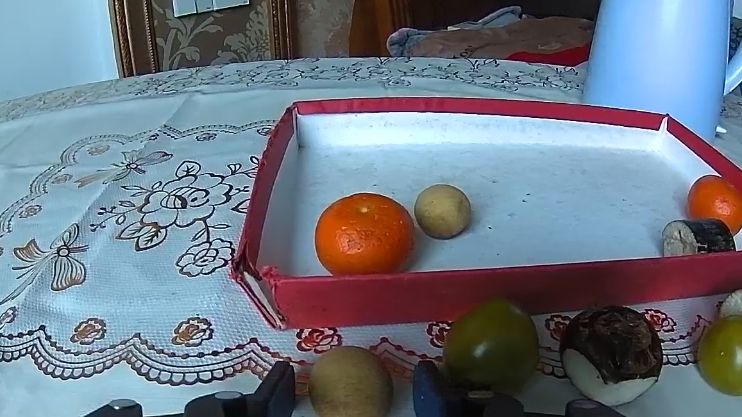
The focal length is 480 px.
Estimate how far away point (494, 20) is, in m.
1.327
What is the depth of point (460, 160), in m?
0.317
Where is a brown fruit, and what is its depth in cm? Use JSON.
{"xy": [351, 389], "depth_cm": 14.1}
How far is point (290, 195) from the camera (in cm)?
27.2
